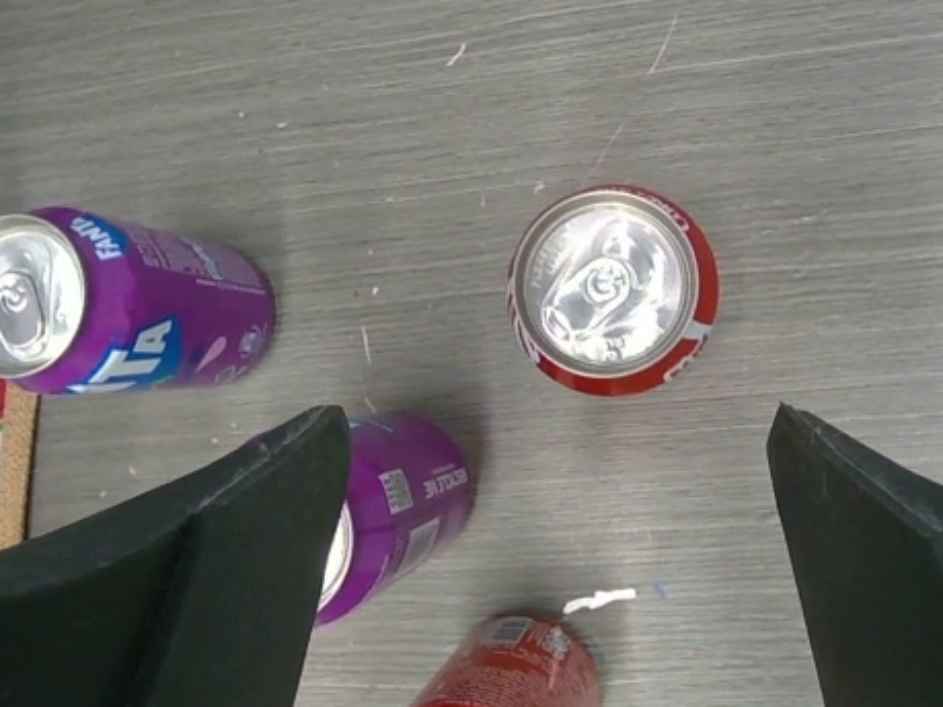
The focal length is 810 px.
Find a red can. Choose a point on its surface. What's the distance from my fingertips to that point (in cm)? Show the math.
Where the fingertips would meet: at (556, 424), depth: about 14.9 cm
Red can: at (613, 286), depth: about 23.1 cm
Ahead = object depth - fingertip depth = 23.1 - 14.9 = 8.2 cm
Right of the fingertips: about 1.5 cm
Down from the fingertips: about -3.0 cm
Straight-line distance = sqrt(ahead^2 + right^2 + down^2) = sqrt(8.2^2 + 1.5^2 + (-3.0)^2) = 8.9 cm
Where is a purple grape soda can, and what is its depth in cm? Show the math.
Position in the image: (60, 299)
Edge pixels: (108, 218), (108, 391)
Apparent span = 391 - 218 = 173 px
Physical span: about 6.0 cm
Depth = focal length * physical span / apparent span = 810 * 6.0 / 173 = 28.1 cm
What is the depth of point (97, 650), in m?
0.07
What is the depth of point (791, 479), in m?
0.14
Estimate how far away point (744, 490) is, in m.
0.33
